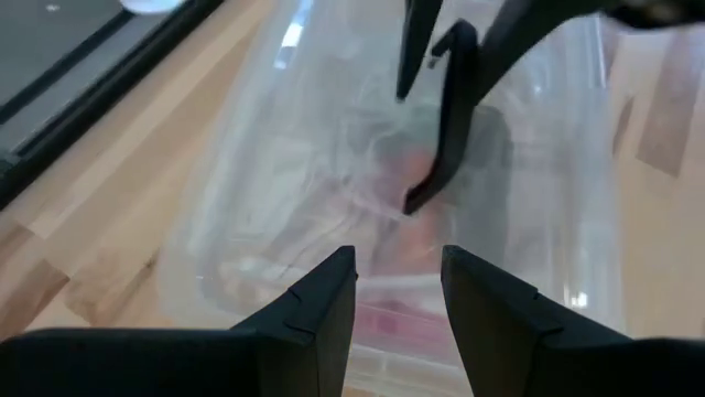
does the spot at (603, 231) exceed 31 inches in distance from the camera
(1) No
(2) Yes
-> (1)
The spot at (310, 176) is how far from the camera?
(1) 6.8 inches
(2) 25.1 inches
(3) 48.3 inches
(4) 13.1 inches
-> (4)
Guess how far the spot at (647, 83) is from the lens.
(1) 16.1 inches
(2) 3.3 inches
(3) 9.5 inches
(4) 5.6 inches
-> (1)
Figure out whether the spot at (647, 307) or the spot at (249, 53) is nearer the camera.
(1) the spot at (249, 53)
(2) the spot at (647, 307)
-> (2)
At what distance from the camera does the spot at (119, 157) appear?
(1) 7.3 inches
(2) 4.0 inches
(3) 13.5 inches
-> (3)
